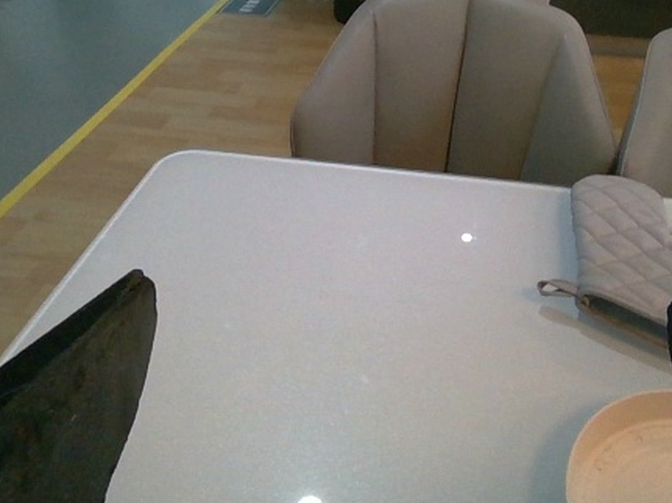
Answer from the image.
* **jaw alignment to the plate located at <641, 475>:** 7.7 in to the right; 13.2 in down
* **axial distance tip to the plate located at <641, 475>:** 7.4 in
